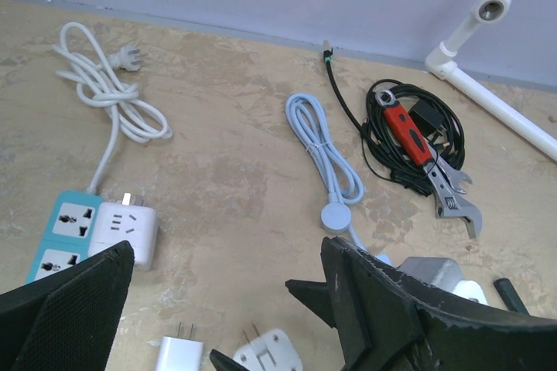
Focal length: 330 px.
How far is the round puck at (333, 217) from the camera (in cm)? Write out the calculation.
Real size ≈ 3.5 cm
Edges: (321, 217), (350, 217)
Size in the image = 350 - 321 = 29 px
Distance = focal length · real size / size in the image = 330 · 3.5 / 29 = 39.8 cm
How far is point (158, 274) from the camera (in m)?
0.369
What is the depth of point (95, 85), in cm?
39.6
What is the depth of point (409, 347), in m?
0.075
